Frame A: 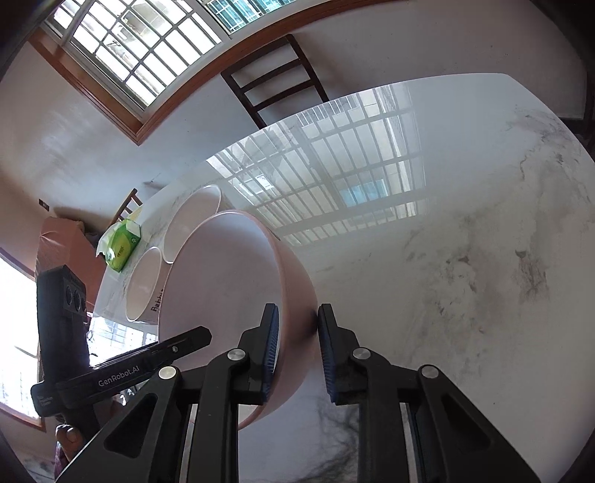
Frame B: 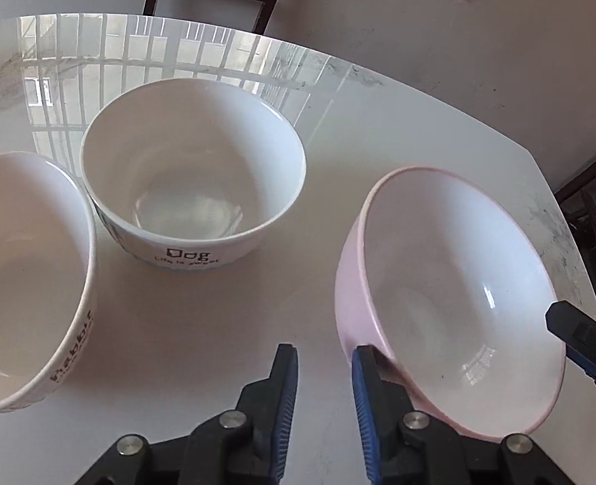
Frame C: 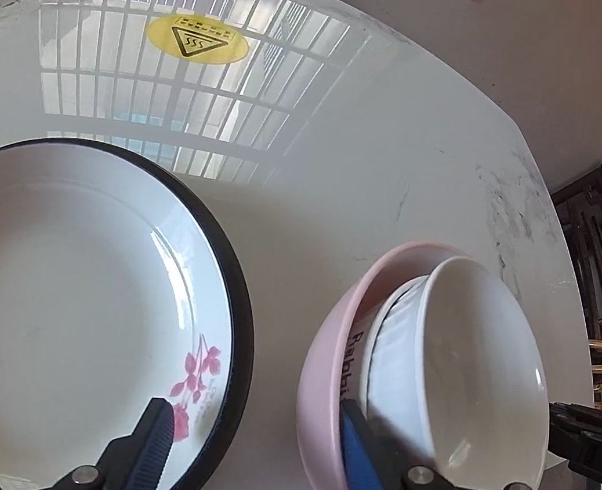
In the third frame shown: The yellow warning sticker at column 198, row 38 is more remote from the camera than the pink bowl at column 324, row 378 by 179 millimeters.
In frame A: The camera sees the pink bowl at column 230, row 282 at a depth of 193 millimeters.
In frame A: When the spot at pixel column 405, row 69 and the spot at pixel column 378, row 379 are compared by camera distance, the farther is the spot at pixel column 405, row 69.
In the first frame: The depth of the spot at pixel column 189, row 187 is 478 millimeters.
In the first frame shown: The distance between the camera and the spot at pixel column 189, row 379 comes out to 69 millimeters.
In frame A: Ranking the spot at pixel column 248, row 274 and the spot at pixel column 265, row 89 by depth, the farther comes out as the spot at pixel column 265, row 89.
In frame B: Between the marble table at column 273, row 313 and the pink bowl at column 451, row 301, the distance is 108 millimeters.
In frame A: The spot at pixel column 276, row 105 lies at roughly 871 millimeters from the camera.
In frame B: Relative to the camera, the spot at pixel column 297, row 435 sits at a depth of 156 millimeters.
